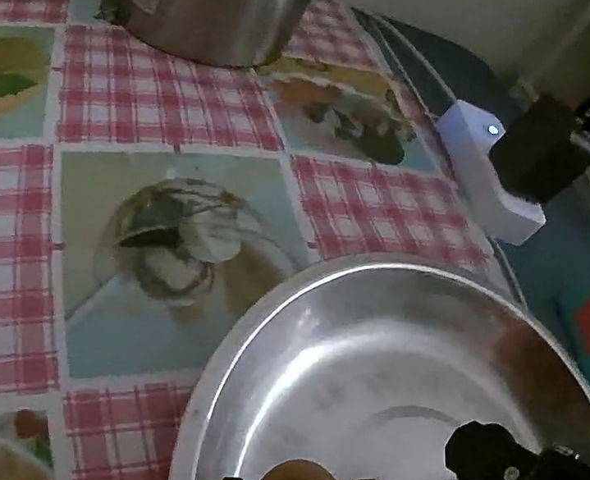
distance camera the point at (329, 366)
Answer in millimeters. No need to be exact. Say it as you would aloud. Two hundred six millimetres.
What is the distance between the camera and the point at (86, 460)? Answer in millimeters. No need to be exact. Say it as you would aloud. One hundred forty-seven millimetres.
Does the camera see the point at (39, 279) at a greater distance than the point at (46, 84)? No.
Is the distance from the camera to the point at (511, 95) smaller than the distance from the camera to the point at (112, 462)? No.
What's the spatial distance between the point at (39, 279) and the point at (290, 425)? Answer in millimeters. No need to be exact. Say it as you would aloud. One hundred fifteen millimetres.
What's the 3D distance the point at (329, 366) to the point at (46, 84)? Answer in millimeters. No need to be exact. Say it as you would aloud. Two hundred eleven millimetres.
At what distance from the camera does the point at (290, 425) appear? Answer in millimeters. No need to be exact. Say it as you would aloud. One hundred eighty-four millimetres.
